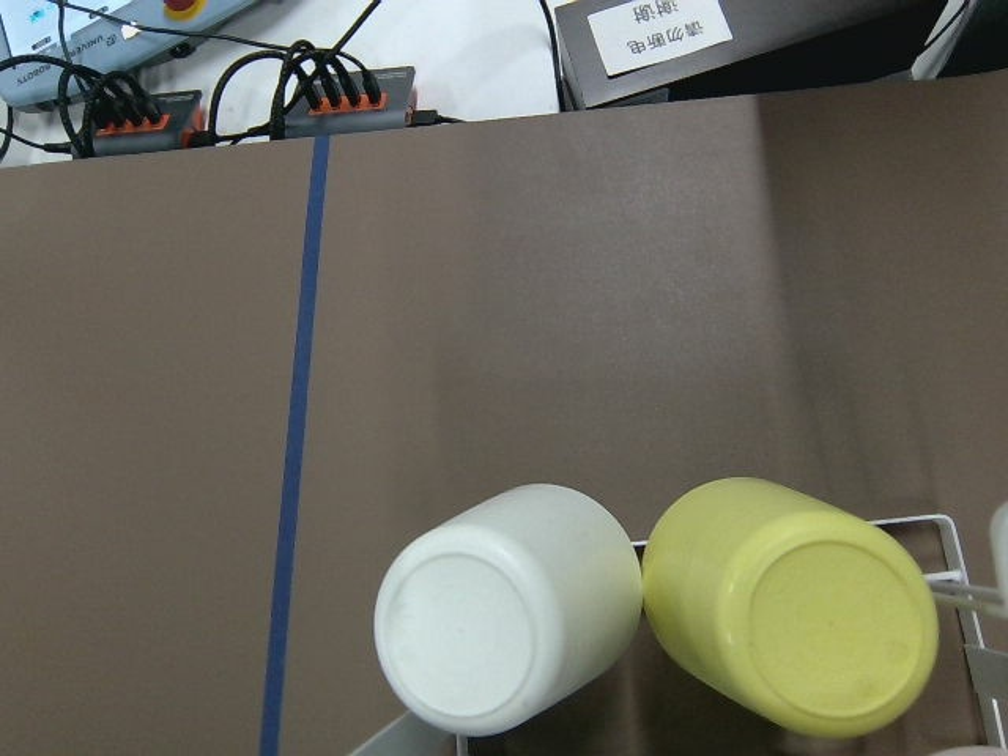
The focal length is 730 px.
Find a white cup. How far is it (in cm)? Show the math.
Position in the image: (509, 605)
Opposite edges: (455, 518), (561, 698)
Span in the image = √((561 − 455)² + (698 − 518)²) = 209 px
Physical span ≈ 5.8 cm
Depth = focal length × physical span / span in the image = 730 × 5.8 / 209 = 20.3 cm
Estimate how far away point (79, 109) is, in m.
0.595
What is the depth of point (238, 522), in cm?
38.6
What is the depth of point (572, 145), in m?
0.408
